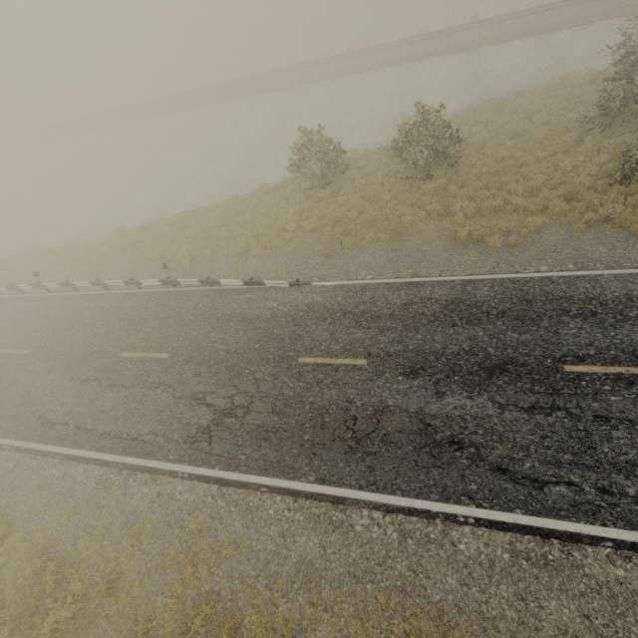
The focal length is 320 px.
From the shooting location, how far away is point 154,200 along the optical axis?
23.2m

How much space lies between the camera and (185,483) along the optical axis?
8.97m

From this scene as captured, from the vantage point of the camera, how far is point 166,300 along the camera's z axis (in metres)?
14.2

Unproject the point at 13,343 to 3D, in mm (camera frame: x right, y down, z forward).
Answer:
(-14060, 1124, 14680)

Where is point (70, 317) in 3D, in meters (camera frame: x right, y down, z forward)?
(-11.71, -0.07, 15.02)

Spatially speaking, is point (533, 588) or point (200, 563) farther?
point (200, 563)

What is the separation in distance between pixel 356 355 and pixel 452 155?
444 inches

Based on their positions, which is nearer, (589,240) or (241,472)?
(241,472)

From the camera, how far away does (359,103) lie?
26.0 m

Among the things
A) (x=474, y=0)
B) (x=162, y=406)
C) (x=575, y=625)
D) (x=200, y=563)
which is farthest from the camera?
(x=474, y=0)

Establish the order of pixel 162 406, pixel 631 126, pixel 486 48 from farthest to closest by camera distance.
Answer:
pixel 486 48 > pixel 631 126 > pixel 162 406

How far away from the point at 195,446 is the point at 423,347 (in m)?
7.41

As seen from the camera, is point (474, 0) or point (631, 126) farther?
point (474, 0)

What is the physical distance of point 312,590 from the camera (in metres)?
6.91

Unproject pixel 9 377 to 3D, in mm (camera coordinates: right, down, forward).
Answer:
(-12864, 2424, 13258)

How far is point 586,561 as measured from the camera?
622 centimetres

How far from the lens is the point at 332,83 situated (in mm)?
31016

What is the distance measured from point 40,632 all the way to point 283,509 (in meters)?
5.84

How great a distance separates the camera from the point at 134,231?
1873 cm

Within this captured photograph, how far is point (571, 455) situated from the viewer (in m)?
7.17
